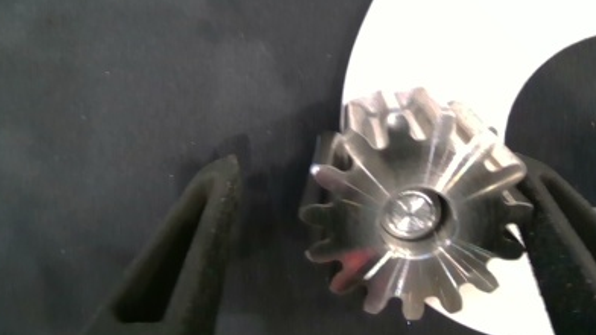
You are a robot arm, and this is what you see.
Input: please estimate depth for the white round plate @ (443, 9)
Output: Approximately 0.122 m.
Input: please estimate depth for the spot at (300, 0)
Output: Approximately 0.128 m.
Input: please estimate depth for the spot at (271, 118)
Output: Approximately 0.139 m.
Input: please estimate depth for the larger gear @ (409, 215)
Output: Approximately 0.104 m.
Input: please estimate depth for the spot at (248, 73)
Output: Approximately 0.136 m.
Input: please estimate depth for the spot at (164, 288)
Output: Approximately 0.092 m.
